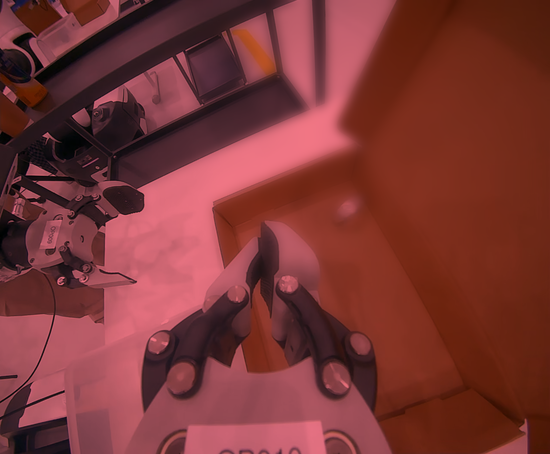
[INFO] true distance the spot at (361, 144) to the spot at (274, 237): 20.8 centimetres
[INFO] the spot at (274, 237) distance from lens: 10.5 centimetres
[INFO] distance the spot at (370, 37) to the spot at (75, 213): 213.8 centimetres
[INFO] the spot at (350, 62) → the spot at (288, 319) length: 186.7 centimetres
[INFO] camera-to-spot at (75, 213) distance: 23.3 centimetres
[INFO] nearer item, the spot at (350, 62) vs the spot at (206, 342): The spot at (206, 342)
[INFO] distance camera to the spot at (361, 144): 24.9 centimetres
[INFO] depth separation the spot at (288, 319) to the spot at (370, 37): 139.3 centimetres
